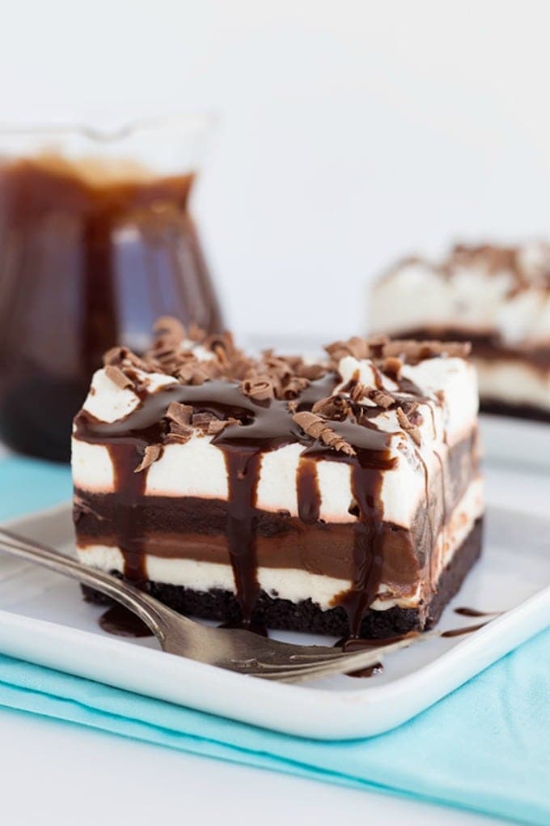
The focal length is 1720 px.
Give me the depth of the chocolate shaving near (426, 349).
0.387 meters
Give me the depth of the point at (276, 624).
0.353 meters
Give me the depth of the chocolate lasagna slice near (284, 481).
0.340 meters
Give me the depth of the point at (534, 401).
0.507 meters
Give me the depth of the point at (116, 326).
0.454 meters
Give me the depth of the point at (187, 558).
0.356 meters
